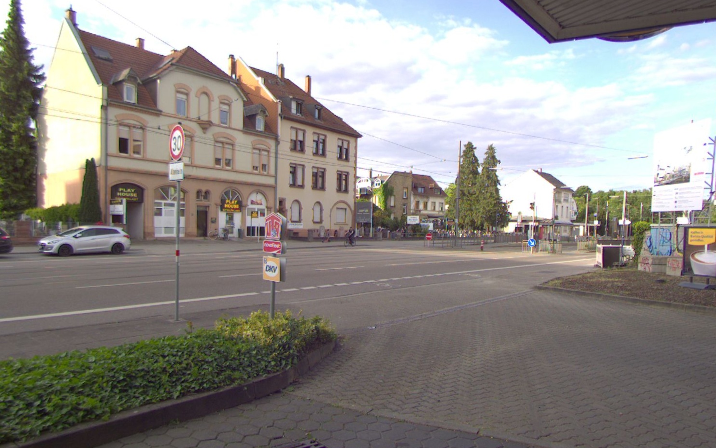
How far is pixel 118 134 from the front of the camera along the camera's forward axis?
124 feet

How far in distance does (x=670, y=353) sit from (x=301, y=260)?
53.9 ft

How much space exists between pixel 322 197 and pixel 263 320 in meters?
44.5

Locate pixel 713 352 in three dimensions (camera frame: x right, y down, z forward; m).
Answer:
(4.56, 1.59, 6.27)

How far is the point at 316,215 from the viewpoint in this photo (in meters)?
49.6

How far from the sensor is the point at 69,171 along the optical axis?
34.8m

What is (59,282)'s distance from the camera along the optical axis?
39.7 feet

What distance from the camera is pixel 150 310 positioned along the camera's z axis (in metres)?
9.51

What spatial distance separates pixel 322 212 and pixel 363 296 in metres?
38.4

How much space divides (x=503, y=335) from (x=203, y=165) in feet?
115

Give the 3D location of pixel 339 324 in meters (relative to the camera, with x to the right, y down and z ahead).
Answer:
(-0.34, 1.72, 8.40)

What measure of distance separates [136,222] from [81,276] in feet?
76.9

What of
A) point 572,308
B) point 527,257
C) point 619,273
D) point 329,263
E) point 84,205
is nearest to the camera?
point 572,308

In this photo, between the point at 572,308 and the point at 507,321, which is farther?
the point at 572,308

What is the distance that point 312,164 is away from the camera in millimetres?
48822

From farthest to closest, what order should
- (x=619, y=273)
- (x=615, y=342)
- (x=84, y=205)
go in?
(x=84, y=205) → (x=619, y=273) → (x=615, y=342)

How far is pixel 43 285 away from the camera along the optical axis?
11524 mm

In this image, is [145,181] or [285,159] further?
[285,159]

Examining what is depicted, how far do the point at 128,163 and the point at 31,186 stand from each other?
13.3 m

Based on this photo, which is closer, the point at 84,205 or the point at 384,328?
the point at 384,328

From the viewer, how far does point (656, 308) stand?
9855 millimetres

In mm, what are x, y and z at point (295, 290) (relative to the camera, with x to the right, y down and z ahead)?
(-1691, 1728, 12646)

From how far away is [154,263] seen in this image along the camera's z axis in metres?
17.7
